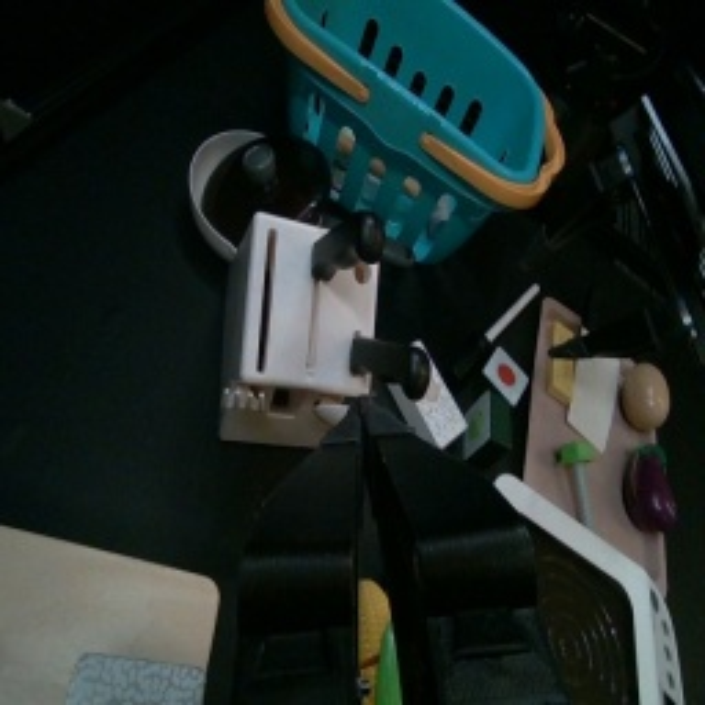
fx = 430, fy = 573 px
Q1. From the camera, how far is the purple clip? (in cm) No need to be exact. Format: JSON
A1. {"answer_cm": null}

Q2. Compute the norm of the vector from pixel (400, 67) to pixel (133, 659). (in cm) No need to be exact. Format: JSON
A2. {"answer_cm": 43}

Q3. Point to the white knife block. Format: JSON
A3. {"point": [287, 309]}

